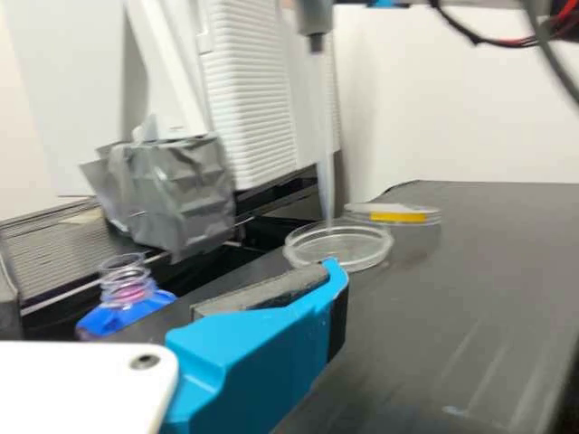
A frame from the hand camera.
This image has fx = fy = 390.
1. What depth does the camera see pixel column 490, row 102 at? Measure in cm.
around 61.8 centimeters
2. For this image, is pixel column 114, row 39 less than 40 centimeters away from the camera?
no
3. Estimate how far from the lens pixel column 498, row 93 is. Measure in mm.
around 608 millimeters
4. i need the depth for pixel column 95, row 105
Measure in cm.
around 55.8 centimeters
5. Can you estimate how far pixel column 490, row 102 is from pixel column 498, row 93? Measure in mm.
around 16 millimeters
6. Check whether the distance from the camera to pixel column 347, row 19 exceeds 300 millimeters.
yes
